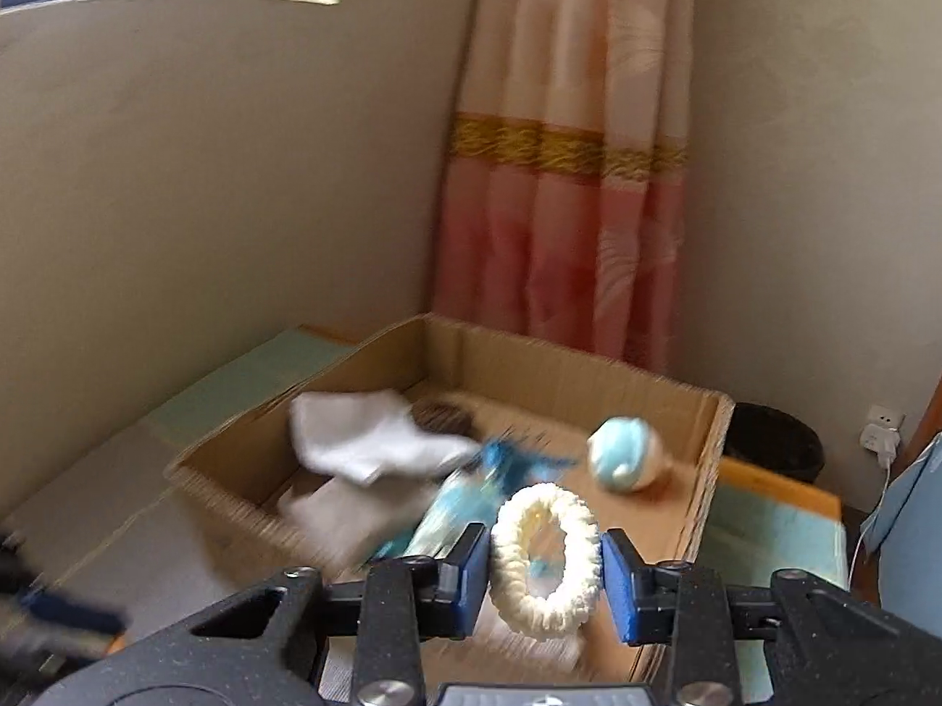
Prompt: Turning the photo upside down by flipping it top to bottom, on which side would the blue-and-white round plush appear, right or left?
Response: right

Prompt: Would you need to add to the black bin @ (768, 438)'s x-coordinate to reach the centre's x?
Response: no

